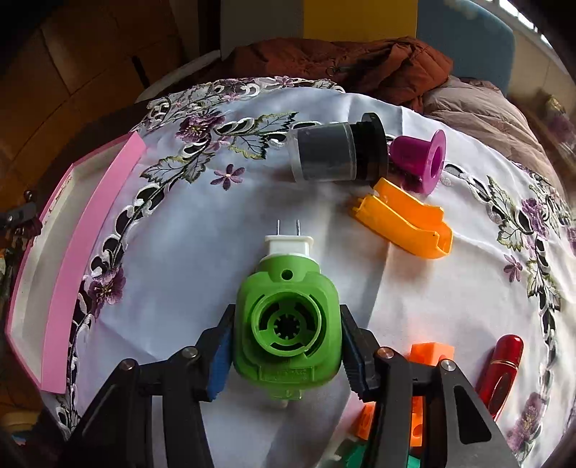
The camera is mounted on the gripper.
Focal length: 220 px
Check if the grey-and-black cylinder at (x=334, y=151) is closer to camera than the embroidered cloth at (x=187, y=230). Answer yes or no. yes
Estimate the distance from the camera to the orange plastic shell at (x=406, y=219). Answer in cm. approximately 12.5 centimetres
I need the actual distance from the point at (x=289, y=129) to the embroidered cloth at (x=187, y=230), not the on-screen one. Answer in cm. approximately 14.2 centimetres
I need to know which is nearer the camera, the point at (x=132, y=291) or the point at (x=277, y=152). the point at (x=132, y=291)
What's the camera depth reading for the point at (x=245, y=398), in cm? approximately 10.1 centimetres
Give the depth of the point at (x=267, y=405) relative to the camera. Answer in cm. approximately 9.9 centimetres
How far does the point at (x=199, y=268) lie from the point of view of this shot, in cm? approximately 13.8 centimetres
